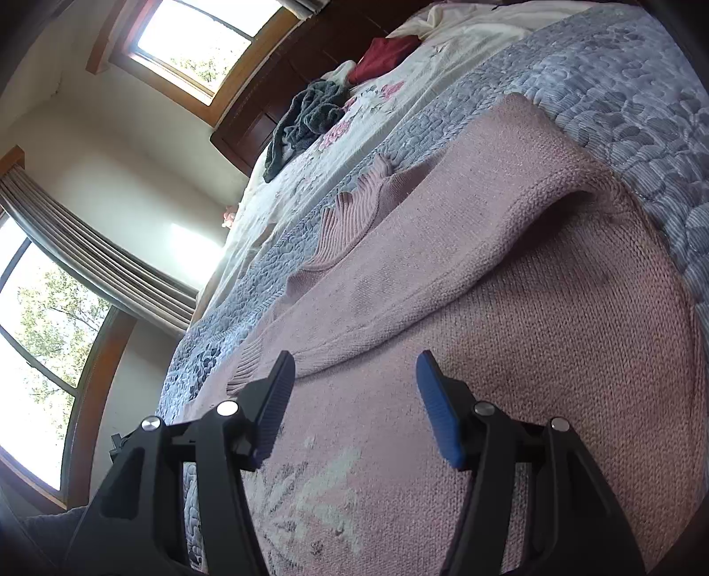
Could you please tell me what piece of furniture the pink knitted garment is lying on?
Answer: A bed
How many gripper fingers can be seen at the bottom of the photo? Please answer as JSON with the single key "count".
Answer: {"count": 2}
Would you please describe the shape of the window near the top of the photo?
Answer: Rectangular
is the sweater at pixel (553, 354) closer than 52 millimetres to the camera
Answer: no
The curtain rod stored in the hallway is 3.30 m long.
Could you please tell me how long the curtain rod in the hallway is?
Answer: 3.30 m
